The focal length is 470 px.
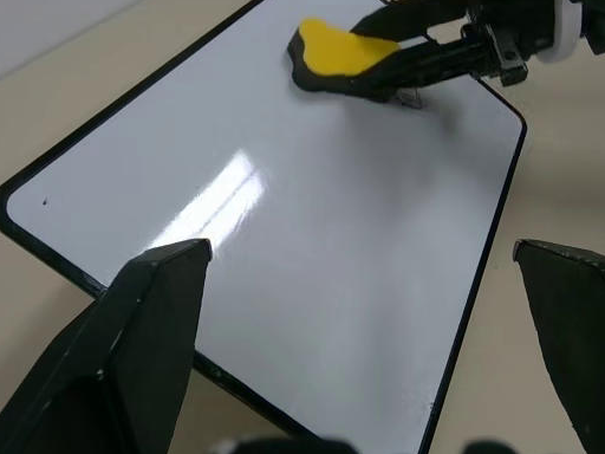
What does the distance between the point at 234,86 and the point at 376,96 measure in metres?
0.08

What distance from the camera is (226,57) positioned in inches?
8.78

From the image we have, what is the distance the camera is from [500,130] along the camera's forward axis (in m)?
0.30

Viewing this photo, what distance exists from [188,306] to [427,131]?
20.8 cm

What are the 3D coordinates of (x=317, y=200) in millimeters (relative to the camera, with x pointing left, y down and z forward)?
(-7, -12, 212)

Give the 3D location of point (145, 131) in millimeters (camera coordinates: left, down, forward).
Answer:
(62, -38, 188)

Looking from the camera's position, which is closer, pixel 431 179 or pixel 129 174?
pixel 129 174

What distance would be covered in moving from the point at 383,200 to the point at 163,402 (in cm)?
16.9

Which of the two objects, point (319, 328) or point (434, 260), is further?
point (434, 260)

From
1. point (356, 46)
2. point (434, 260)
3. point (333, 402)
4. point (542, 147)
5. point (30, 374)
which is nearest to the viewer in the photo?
point (30, 374)

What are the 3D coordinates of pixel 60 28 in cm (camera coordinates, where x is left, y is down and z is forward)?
(28.0, -23.0, 54.3)

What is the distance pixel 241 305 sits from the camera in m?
0.18

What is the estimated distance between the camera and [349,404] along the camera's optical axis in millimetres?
179

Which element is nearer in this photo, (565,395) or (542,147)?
(565,395)

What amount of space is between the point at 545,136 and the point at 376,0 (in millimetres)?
150

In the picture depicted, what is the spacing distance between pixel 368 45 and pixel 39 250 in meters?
0.20

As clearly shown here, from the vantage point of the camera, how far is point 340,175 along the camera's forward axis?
224 mm

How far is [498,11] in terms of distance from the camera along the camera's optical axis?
0.711 feet

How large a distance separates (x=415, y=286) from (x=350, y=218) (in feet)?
0.14

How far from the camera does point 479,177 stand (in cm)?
26.6

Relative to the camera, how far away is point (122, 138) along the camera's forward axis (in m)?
0.18

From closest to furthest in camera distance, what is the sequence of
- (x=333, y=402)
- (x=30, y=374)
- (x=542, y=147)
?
(x=30, y=374), (x=333, y=402), (x=542, y=147)

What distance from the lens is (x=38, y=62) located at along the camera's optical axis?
518 mm
